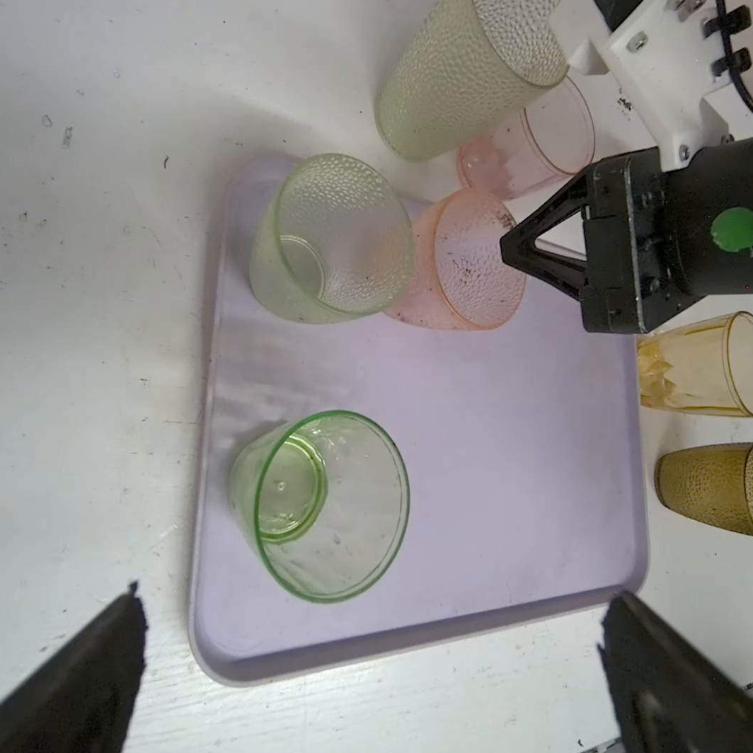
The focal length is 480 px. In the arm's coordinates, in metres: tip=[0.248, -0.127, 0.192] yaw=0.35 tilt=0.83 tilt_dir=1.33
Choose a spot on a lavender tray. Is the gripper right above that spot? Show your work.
Lavender tray: pixel (430, 407)
Spot straight below the gripper: (184, 511)
Gap right in the image ~ 0.156 m
Gap up in the image ~ 0.054 m
Image right, in the arm's axes = (cos(yaw), sin(yaw)) = (cos(0.35), sin(0.35)) = (0.939, 0.343)
Image up, in the arm's axes = (-sin(yaw), cos(yaw)) = (-0.343, 0.939)
Move = gap right * image right + gap up * image up = 0.156 * (0.939, 0.343) + 0.054 * (-0.343, 0.939) = (0.128, 0.104) m
New position = tip + move = (0.248, -0.127) + (0.128, 0.104) = (0.376, -0.023) m
Distance to move = sqrt(0.128**2 + 0.104**2) = 0.165 m
Lined up (within 0.02 m)? 0.165 >= 0.02, so no
